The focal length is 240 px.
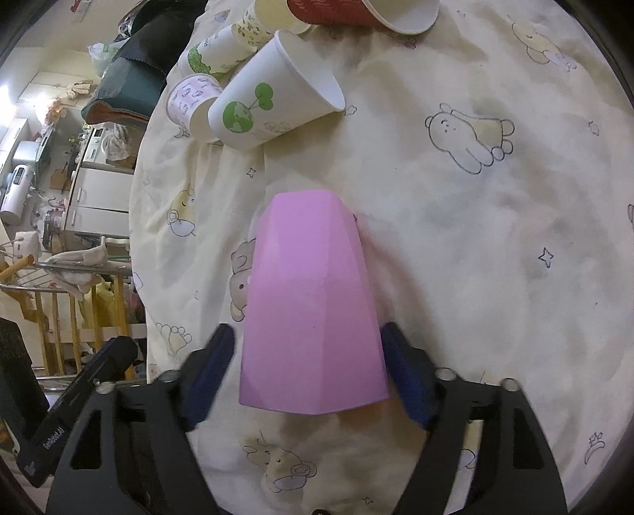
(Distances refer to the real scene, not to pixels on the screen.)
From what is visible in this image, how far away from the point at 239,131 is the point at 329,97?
0.063 metres

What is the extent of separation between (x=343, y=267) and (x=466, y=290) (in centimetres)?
6.1

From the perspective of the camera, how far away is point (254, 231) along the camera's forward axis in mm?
189

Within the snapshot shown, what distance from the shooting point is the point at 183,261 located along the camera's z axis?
9.68 inches

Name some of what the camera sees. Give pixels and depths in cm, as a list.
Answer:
- soft bear-print bedsheet [476,238]: 9.6 cm

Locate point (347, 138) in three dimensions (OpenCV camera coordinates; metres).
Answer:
(0.025, -0.079, 0.138)

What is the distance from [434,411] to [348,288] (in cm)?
5.5

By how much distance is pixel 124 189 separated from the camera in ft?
6.378

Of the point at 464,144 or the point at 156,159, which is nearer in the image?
the point at 464,144

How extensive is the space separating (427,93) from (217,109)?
0.138m

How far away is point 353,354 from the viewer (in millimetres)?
83

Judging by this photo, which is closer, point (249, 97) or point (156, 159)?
point (249, 97)

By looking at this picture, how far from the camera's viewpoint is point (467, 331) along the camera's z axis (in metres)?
0.092

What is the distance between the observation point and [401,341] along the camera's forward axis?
3.58 inches

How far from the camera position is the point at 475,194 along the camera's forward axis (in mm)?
96

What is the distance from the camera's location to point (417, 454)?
91 millimetres

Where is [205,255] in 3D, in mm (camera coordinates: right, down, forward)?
(-98, -8, 221)

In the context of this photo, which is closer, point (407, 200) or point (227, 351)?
point (227, 351)
